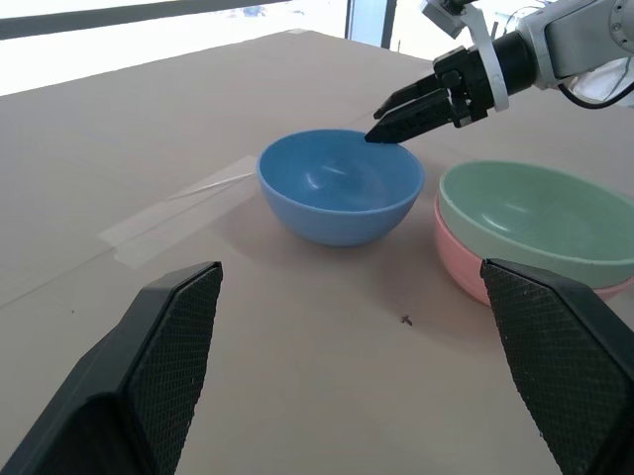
(1) Report the depth value at point (546,374). [centimeters]
Solution: 7 centimetres
(2) Depth to the pink bowl at (466,268), please. [centimeters]
Solution: 26 centimetres
(3) Where along the depth axis is point (98,308), counting from the camera, in centimeters?
Solution: 27 centimetres
(4) Could you tell me how far apart point (546,374) and the pink bowl at (466,268) really are, in centimeters?
Solution: 20 centimetres
(5) Estimate the distance that separates point (516,33) and point (433,286). [centimeters]
Solution: 21 centimetres
(6) Depth estimate for point (516,33), please. [centimeters]
Solution: 30 centimetres
